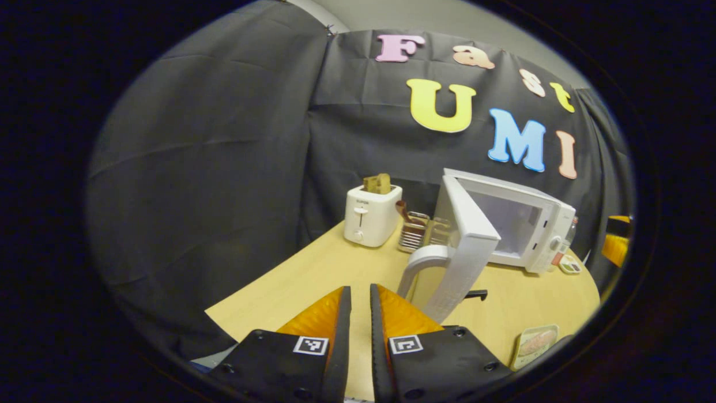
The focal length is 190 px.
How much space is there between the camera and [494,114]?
0.64 meters

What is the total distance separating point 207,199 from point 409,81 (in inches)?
42.40

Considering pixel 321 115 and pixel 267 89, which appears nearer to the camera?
pixel 267 89

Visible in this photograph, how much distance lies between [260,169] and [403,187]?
0.67 m

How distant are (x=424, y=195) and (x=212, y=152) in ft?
3.07

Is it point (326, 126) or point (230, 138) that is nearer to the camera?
point (230, 138)

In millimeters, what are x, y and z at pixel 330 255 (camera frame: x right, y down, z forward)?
(-77, 172, 490)

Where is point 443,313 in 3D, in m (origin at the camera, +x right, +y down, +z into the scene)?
(0.102, 0.152, 0.163)

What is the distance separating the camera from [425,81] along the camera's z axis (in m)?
0.71

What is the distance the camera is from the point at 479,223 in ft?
0.49

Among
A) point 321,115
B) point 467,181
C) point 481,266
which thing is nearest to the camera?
point 481,266

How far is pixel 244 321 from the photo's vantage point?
0.712 feet

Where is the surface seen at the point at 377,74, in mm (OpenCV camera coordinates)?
(101, -781, 764)

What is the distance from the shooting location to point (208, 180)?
1.505ft

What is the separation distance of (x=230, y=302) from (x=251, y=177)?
537 millimetres

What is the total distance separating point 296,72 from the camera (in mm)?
653

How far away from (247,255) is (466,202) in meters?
0.80

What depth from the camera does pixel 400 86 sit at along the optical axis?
2.486ft

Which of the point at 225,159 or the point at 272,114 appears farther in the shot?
the point at 272,114

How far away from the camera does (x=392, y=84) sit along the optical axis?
0.76 metres

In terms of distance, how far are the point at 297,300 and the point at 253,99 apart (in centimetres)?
76.8

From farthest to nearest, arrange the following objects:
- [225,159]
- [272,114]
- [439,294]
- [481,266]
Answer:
[272,114], [225,159], [439,294], [481,266]

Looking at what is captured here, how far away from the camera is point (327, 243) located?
1.827ft
